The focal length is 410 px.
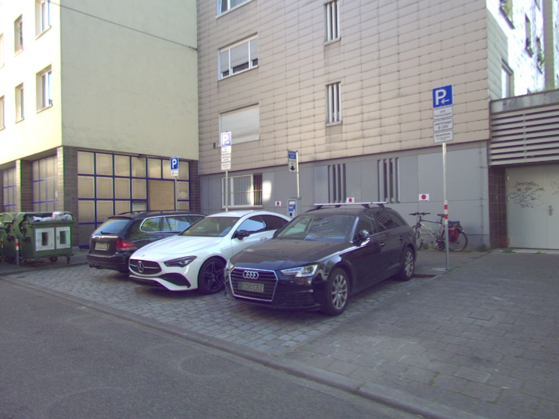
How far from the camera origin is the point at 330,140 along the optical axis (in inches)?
546

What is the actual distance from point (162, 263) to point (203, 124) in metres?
12.5

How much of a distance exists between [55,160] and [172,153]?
4535 mm

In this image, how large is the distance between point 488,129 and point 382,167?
312 cm

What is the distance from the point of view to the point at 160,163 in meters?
17.3

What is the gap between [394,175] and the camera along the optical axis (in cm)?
1246

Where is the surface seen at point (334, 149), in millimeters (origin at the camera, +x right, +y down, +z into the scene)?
(1868, -1961, 13751)

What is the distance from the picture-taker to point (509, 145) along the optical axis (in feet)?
34.8

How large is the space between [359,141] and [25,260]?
33.7ft

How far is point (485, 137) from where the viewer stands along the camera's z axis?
10.8 metres

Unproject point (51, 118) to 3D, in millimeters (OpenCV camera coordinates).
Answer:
(-8224, -3207, 14398)

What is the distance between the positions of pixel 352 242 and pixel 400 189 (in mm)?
6944

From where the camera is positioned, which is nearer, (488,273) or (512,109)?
(488,273)

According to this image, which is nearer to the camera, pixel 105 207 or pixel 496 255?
pixel 496 255

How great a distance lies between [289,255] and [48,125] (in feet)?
42.7

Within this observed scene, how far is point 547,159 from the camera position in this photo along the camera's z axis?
33.1ft

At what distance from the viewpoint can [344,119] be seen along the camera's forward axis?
13.5m

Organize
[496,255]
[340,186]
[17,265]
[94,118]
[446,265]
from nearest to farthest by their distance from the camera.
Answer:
[446,265], [496,255], [17,265], [340,186], [94,118]

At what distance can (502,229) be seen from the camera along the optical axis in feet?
37.8

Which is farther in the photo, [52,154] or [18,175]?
[18,175]

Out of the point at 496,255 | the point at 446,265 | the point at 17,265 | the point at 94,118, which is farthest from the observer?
the point at 94,118

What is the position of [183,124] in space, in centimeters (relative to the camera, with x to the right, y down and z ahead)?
(-426, -365, 1786)

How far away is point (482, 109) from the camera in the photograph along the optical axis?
1080 cm
